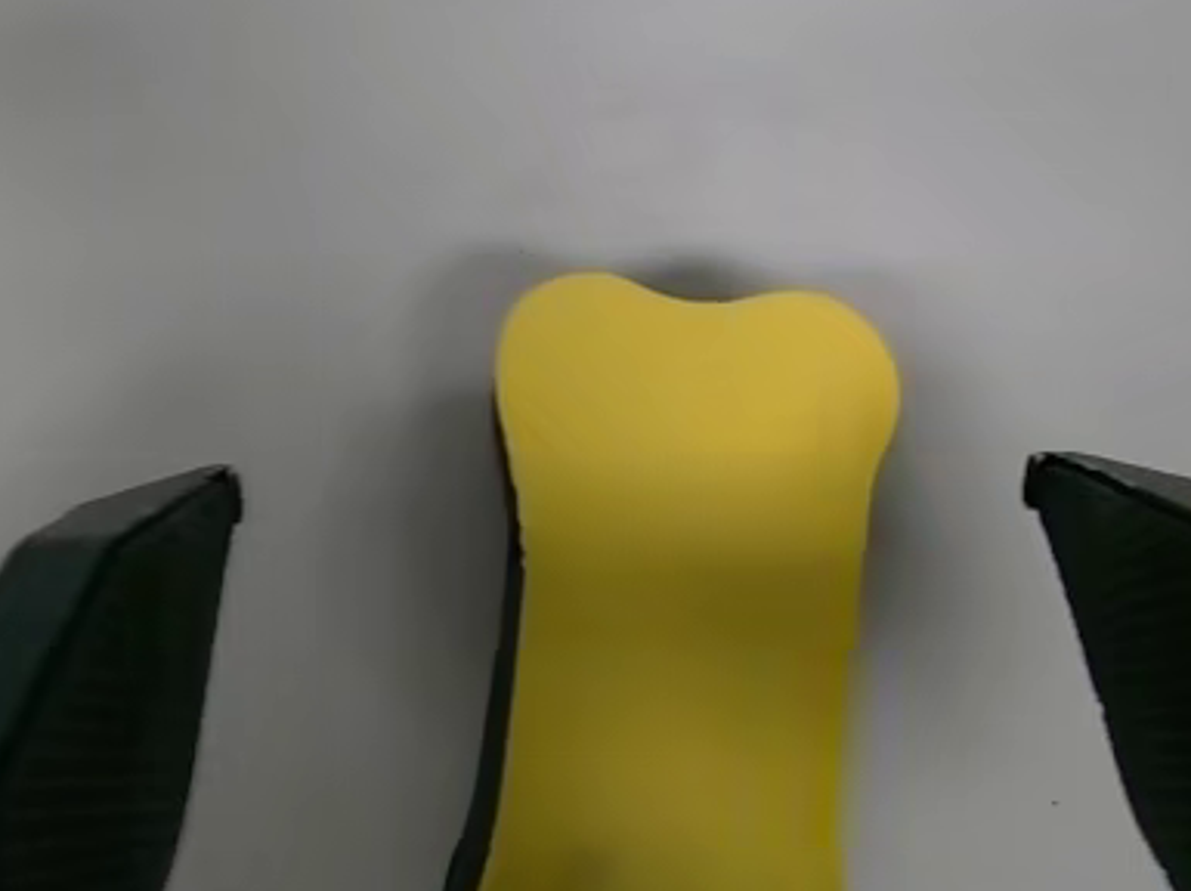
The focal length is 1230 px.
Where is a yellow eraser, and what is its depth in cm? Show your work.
Location: (669, 685)
Endpoints: (513, 679), (849, 709)
Apparent size = sqrt((849 - 513)^2 + (709 - 679)^2) = 337 px
Actual size: about 3.2 cm
Distance = focal length * actual size / apparent size = 1230 * 3.2 / 337 = 11.7 cm
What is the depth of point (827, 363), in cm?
12.2
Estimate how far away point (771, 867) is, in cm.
11.3
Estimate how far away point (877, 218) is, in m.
0.148
